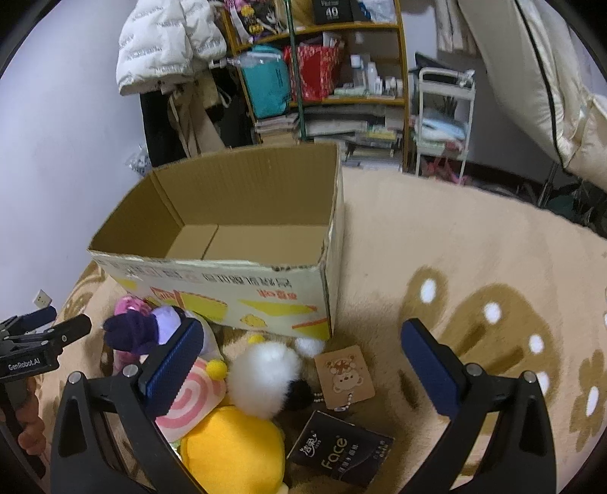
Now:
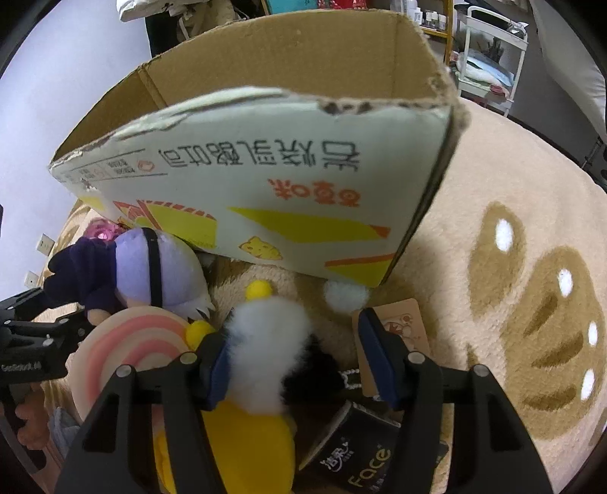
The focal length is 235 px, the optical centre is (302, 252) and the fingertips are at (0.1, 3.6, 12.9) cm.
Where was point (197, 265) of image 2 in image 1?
[211, 332]
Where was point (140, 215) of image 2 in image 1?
[171, 298]
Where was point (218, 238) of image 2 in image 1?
[227, 315]
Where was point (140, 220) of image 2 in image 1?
[168, 300]
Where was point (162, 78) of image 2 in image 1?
[170, 184]
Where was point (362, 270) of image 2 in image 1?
[314, 329]
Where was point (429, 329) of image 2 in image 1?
[369, 362]
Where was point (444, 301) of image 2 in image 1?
[380, 343]
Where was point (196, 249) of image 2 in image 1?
[209, 321]
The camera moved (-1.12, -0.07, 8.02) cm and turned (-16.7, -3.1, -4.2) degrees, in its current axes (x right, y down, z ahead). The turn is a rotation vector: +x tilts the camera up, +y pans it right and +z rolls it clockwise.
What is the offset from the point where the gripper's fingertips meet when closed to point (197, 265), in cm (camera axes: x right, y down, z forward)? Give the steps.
In image 1: (211, 332)
Lens distortion: too large to triangulate
Depth ≈ 13.8 cm
Right of the camera ≈ -6.6 cm
Down from the camera ≈ 0.8 cm
Offset = (right, down, depth) - fingertips = (-6.6, 0.8, 13.8) - (0.1, 3.6, 12.9) = (-6.7, -2.8, 0.9) cm
Between the fingers? no
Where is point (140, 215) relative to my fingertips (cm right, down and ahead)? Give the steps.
In image 1: (171, 298)
Lens distortion: too large to triangulate
Depth ≈ 12.0 cm
Right of the camera ≈ -10.1 cm
Down from the camera ≈ -2.3 cm
Offset = (right, down, depth) - fingertips = (-10.1, -2.3, 12.0) - (0.1, 3.6, 12.9) = (-10.2, -5.9, -0.9) cm
Between the fingers? no
